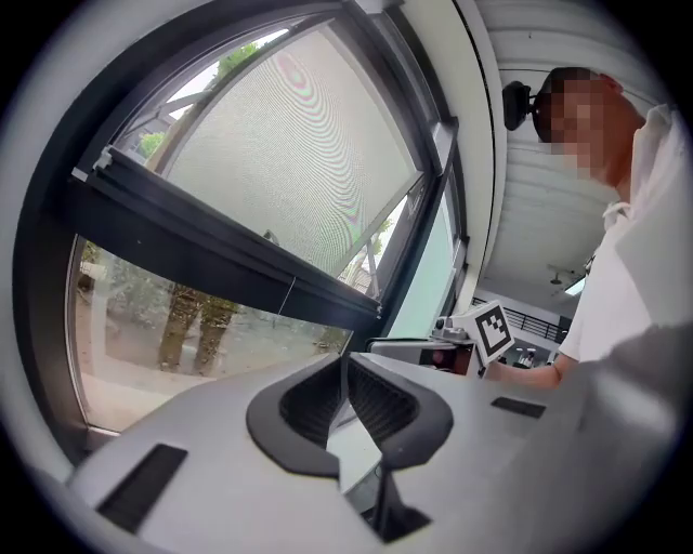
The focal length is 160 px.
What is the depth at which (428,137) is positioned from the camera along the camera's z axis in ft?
1.773

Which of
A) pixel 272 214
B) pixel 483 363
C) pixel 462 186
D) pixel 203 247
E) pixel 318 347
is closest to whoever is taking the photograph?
pixel 483 363

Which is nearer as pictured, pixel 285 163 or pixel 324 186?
pixel 285 163

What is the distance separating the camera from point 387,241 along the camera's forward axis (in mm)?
765

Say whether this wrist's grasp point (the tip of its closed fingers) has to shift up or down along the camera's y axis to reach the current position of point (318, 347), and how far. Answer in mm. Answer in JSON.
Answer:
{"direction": "down", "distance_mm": 276}

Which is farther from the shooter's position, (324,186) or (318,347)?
(318,347)

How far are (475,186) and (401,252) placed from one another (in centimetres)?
149.6

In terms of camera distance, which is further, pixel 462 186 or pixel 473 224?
pixel 473 224

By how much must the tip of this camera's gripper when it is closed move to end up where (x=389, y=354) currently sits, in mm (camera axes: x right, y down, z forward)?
(44, 38, 65)

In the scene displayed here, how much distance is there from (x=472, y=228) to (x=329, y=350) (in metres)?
2.368

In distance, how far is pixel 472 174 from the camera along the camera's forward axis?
1.180m

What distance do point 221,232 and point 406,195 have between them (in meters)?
0.820

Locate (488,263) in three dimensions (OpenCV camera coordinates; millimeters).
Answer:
(2958, -248, 2708)

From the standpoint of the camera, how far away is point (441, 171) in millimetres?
691

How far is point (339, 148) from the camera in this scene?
523 millimetres

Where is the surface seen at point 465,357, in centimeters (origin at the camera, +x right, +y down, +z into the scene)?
(13.9, 9.5, 15.1)

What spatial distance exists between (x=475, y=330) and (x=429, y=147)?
805mm

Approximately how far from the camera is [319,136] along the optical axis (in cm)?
46.5

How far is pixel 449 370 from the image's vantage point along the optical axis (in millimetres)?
156

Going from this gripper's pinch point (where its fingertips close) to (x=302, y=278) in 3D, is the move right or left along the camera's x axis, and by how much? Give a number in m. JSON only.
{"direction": "left", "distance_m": 0.095}

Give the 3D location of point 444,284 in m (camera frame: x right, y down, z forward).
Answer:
(1.269, 0.108, 1.885)

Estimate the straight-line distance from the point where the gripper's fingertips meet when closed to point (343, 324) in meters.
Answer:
0.401

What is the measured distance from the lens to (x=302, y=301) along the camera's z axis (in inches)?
14.17

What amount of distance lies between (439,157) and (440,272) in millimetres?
1168

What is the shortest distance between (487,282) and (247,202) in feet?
15.731

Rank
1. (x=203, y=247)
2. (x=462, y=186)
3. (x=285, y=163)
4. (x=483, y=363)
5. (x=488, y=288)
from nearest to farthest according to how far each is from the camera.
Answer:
(x=483, y=363) < (x=203, y=247) < (x=285, y=163) < (x=462, y=186) < (x=488, y=288)

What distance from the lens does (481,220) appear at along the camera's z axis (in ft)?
5.360
